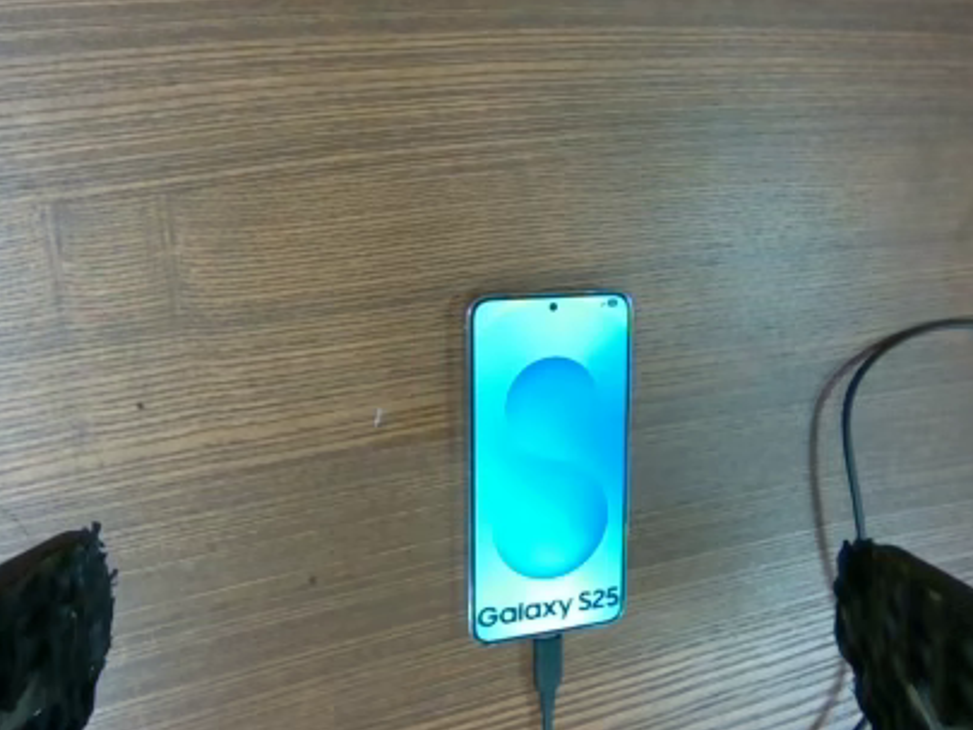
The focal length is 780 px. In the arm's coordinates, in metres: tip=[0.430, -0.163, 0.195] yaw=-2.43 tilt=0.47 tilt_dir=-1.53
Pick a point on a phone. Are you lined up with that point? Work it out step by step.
Phone: pixel (548, 339)
Spot straight below the gripper: (317, 346)
Gap right in the picture ≈ 0.091 m
Gap up in the picture ≈ 0.001 m
Picture right, in the arm's axes = (cos(yaw), sin(yaw)) = (cos(-2.43), sin(-2.43)) = (-0.757, -0.653)
Picture up, in the arm's axes = (-sin(yaw), cos(yaw)) = (0.653, -0.757)
Move = gap right × picture right + gap up × picture up = 0.091 × (-0.757, -0.653) + 0.001 × (0.653, -0.757) = (-0.068, -0.060) m
Target = tip + move = (0.430, -0.163) + (-0.068, -0.060) = (0.362, -0.223) m
Distance to move = √((-0.068)² + (-0.060)²) = 0.091 m
Lined up (within 0.02 m)? 0.091 ≥ 0.02, so no
